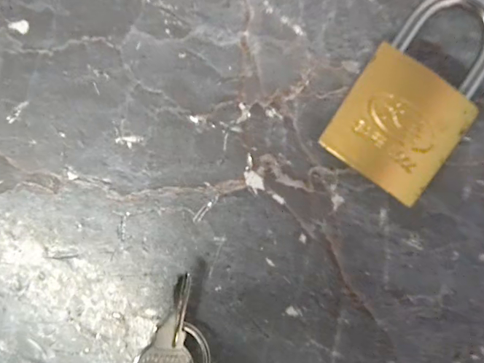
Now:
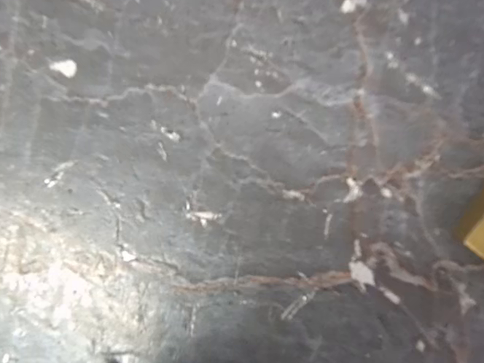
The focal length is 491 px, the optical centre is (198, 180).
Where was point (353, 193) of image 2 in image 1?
[244, 115]
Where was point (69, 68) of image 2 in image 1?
[23, 27]
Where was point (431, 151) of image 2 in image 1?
[302, 78]
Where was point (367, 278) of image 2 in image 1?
[258, 184]
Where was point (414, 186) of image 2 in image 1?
[290, 107]
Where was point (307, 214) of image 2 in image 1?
[209, 134]
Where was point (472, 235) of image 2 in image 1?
[325, 137]
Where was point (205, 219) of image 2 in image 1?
[130, 142]
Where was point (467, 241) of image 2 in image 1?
[323, 144]
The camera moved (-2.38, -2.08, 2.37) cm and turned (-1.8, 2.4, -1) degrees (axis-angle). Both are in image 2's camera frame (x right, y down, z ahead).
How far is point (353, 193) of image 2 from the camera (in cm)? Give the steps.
Match in image 1: (244, 115)
Lens distortion: small
Corrected for the turn = (244, 115) rotated by (1.8, -2.4, 1) degrees = (225, 100)
Disparity in x = 225 - 353 = -128 px
Pixels from centre = 225 - 198 = 27 px
Depth = (focal length * move right - pixels from centre * move ahead) / disparity = (491 * (-2.38) - 27 * 2.37) / (-128) = (-1168.58 - 63.99) / (-128) = -1232.57 / (-128) = 9.6 cm
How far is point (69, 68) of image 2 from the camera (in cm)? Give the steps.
Match in image 1: (23, 27)
Lens distortion: small, but non-square pixels can throw off triangulation
Depth by eye ~ 10.2 cm
